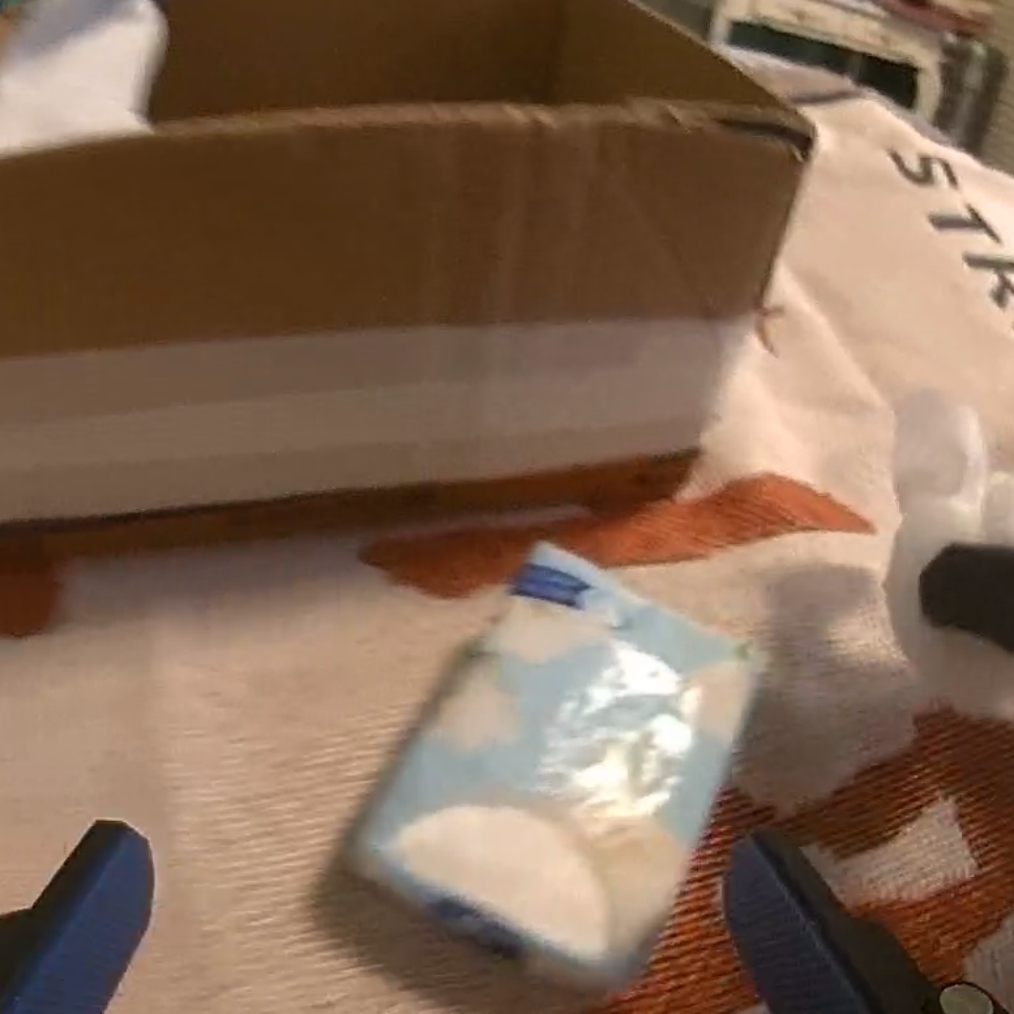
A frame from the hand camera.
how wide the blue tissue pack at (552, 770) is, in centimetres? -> 5.2 cm
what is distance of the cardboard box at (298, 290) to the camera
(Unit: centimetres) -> 13.7 cm
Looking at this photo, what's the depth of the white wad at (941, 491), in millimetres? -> 132 mm
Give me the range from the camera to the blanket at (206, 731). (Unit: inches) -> 6.5 in
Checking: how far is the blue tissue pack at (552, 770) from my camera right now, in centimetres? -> 13.2 cm
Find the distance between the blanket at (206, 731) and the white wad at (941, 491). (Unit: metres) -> 0.157 m
